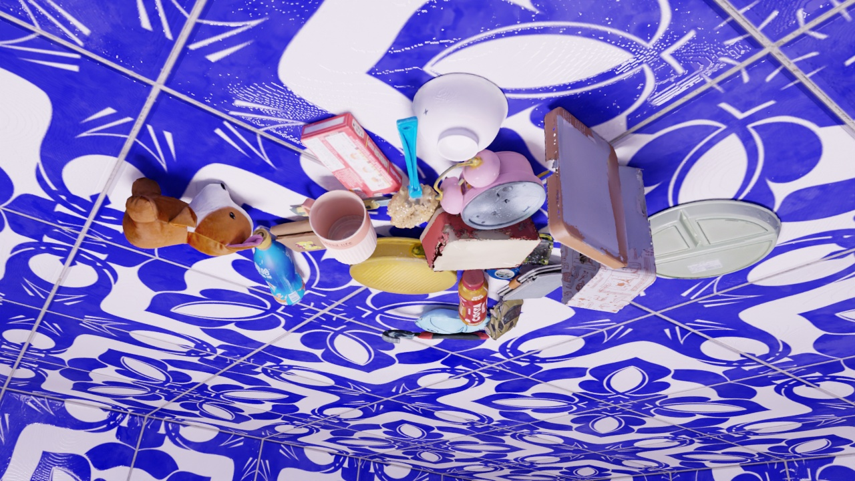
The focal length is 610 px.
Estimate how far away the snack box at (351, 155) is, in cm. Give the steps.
Endpoints: (319, 120), (390, 193)
True size ≈ 14.0 cm
Size in the image = √((390 - 319)² + (193 - 120)²) = 102 px
Depth = focal length · true size / size in the image = 610 · 14.0 / 102 = 83.7 cm
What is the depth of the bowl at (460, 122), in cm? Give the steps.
Endpoints: (412, 111), (508, 111)
True size ≈ 11.6 cm
Size in the image = 508 - 412 = 96 px
Depth = focal length · true size / size in the image = 610 · 11.6 / 96 = 73.7 cm
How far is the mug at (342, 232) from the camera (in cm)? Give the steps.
Endpoints: (327, 191), (358, 263)
True size ≈ 11.8 cm
Size in the image = √((358 - 327)² + (263 - 191)²) = 78 px
Depth = focal length · true size / size in the image = 610 · 11.8 / 78 = 92.3 cm
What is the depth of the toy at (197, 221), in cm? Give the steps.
Endpoints: (122, 224), (267, 233)
True size ≈ 22.4 cm
Size in the image = √((267 - 122)² + (233 - 224)²) = 145 px
Depth = focal length · true size / size in the image = 610 · 22.4 / 145 = 94.2 cm
